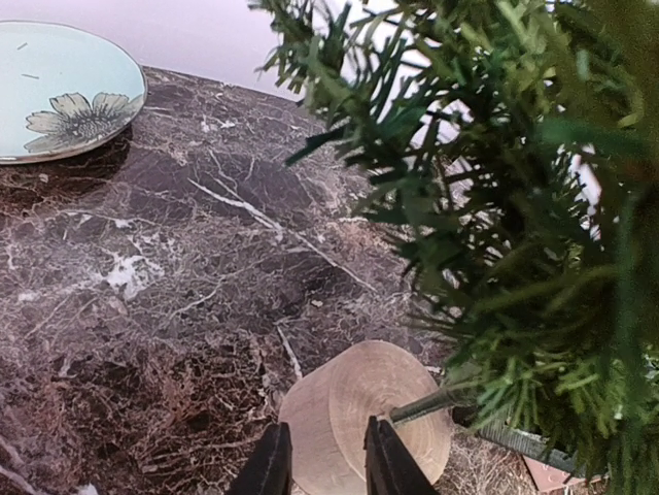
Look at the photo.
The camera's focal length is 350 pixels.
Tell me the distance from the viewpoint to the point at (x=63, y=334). 13.0 centimeters
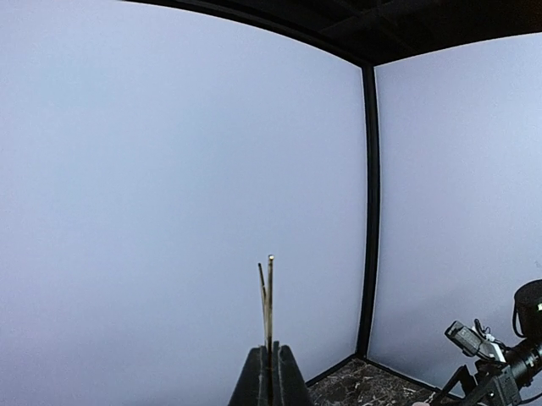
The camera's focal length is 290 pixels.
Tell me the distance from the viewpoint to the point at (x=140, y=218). 47.6 centimeters
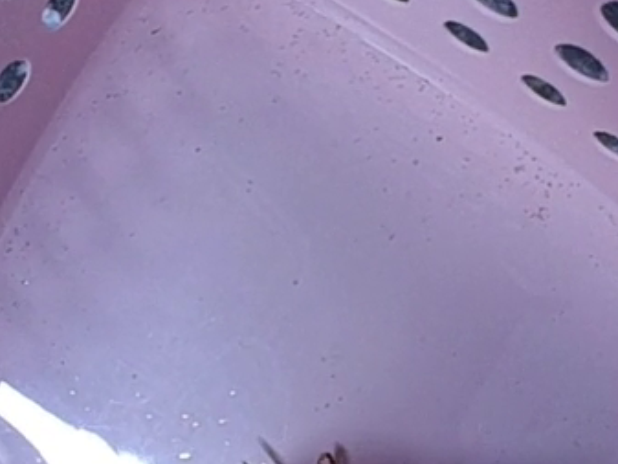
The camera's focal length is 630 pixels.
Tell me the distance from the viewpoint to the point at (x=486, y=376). 11.6 centimeters
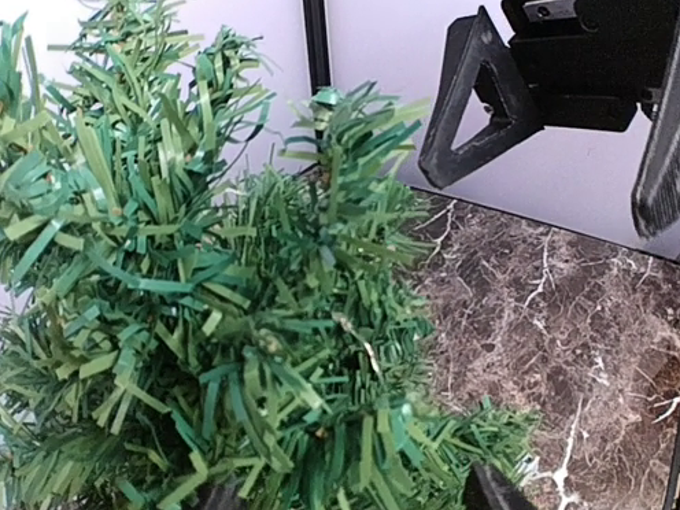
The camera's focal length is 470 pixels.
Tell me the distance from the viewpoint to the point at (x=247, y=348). 9.1 centimeters
